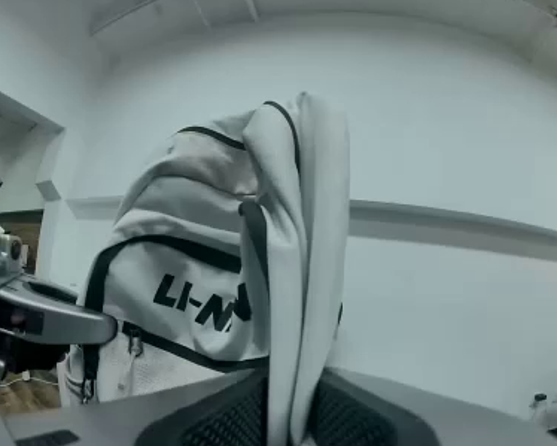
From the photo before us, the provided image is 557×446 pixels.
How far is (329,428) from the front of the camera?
0.225ft

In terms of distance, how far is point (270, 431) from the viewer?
7.8 centimetres

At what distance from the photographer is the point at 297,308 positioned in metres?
0.09

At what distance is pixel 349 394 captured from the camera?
63 millimetres

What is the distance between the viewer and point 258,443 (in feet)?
0.24

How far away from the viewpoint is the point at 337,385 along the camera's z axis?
71mm

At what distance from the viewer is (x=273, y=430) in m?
0.08

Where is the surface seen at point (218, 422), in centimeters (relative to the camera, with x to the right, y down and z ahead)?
(-2.1, 6.3, 5.5)

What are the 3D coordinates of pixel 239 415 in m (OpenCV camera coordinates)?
(-0.016, 0.070, 0.066)

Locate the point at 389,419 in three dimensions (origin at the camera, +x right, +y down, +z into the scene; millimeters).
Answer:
(31, 56, 45)

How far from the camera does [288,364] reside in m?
0.09

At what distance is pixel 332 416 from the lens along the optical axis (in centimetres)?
6.8
